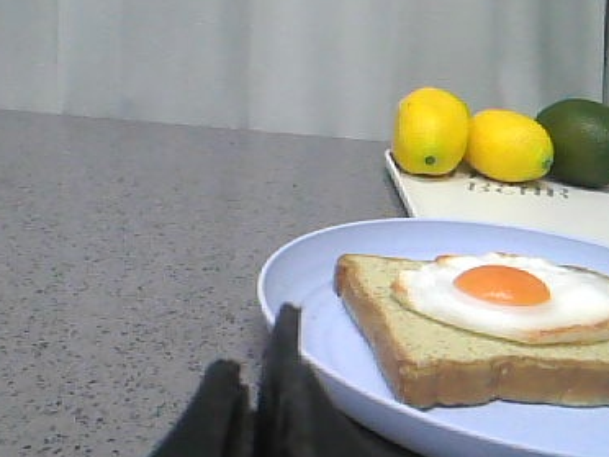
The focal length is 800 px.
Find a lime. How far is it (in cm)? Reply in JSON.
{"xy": [596, 143], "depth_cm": 63.2}
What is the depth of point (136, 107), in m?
0.781
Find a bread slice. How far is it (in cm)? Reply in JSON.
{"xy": [433, 362], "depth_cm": 30.4}
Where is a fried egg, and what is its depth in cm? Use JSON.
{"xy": [508, 297], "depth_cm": 33.9}
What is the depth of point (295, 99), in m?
0.780
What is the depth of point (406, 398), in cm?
30.1
